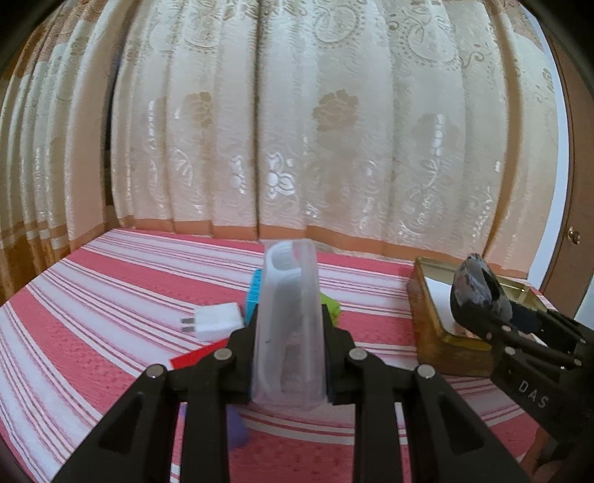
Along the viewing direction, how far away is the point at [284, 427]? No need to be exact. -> Estimated at 135 millimeters.
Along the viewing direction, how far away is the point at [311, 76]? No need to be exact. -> Estimated at 324 millimeters.
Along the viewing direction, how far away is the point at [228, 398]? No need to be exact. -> Estimated at 65 millimeters.
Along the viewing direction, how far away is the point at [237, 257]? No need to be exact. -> Estimated at 381 millimeters.
